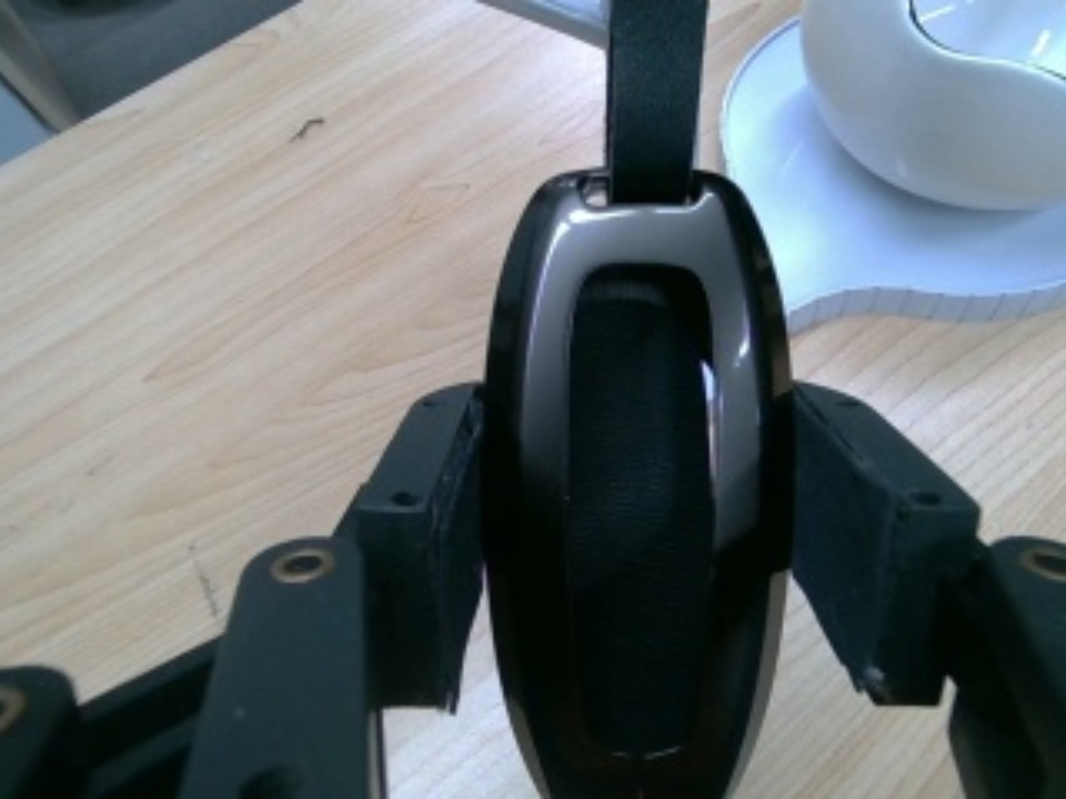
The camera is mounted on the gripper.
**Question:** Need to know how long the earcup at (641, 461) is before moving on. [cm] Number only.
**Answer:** 6.3

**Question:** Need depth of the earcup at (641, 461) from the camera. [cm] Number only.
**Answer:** 9.4

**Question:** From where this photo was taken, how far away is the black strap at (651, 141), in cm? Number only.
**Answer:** 9.2

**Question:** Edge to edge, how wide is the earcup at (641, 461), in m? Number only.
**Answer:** 0.018

